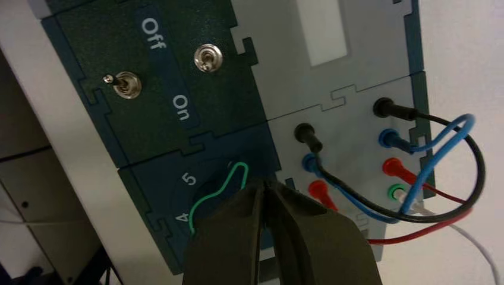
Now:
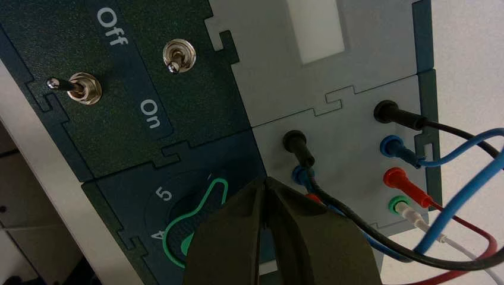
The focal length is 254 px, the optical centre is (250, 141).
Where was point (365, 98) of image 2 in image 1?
[365, 95]
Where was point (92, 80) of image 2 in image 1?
[134, 78]
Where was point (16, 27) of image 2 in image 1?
[76, 34]
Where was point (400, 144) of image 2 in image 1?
[396, 135]
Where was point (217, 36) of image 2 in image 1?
[240, 42]
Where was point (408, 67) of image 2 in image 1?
[401, 69]
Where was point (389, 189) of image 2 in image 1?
[388, 177]
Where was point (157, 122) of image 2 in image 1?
[186, 115]
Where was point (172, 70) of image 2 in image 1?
[205, 69]
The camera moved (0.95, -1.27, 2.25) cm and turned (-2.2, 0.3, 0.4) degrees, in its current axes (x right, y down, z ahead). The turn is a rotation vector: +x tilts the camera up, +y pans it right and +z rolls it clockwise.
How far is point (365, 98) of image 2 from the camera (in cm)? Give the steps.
In image 1: (365, 95)
Lens distortion: small
Without the rotation = (365, 95) rotated by (2.2, -0.3, -0.4) degrees = (364, 84)
Shift in y = 84 - 98 = -14 px
Pixels from centre = 84 - 141 = -57 px
Depth = (focal length × move down - pixels from centre × move ahead) / shift = (254 × (-1.27) - (-57) × 2.25) / (-14) = (-322.58 - (-128.25)) / (-14) = -194.33 / (-14) = 13.9 cm
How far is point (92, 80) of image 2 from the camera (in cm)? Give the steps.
In image 1: (134, 78)
Lens distortion: small
Without the rotation = (134, 78) rotated by (2.2, -0.3, -0.4) degrees = (131, 68)
Shift in x = 131 - 92 = 39 px
Pixels from centre = 131 - 250 = -119 px
Depth = (focal length × move right - pixels from centre × move ahead) / shift = (254 × 0.95 - (-119) × 2.25) / 39 = (241.3 - (-267.75)) / 39 = 509.05 / 39 = 13.1 cm
